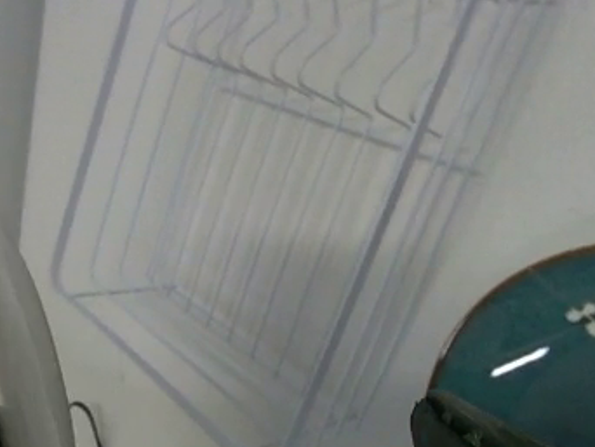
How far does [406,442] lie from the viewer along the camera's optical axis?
460 millimetres

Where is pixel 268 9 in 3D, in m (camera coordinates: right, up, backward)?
(-0.026, 0.181, -0.604)

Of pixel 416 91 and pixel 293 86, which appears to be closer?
pixel 416 91

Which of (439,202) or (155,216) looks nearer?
(439,202)

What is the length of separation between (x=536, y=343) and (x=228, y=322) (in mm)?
282

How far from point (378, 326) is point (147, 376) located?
268 mm

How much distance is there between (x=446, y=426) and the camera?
0.413 feet

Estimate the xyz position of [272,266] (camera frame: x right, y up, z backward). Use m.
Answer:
(-0.021, -0.036, -0.561)

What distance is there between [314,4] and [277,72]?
0.059 meters

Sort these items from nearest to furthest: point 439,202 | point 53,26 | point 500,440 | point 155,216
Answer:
point 500,440
point 439,202
point 155,216
point 53,26

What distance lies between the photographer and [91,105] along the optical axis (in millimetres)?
773

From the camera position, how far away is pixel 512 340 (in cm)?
37.7

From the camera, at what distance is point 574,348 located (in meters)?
0.364

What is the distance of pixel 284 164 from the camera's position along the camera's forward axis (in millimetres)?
568

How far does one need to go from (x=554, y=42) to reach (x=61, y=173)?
56.6cm

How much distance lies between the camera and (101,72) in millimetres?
767

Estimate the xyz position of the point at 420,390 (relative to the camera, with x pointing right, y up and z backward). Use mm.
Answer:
(81, -112, -459)

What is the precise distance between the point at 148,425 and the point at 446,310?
1.082 feet

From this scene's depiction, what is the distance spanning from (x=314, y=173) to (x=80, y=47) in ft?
1.347

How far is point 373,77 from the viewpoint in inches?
20.55

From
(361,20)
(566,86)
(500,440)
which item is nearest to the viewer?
(500,440)

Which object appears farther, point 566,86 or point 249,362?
point 249,362

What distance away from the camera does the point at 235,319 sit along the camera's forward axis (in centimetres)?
57.8
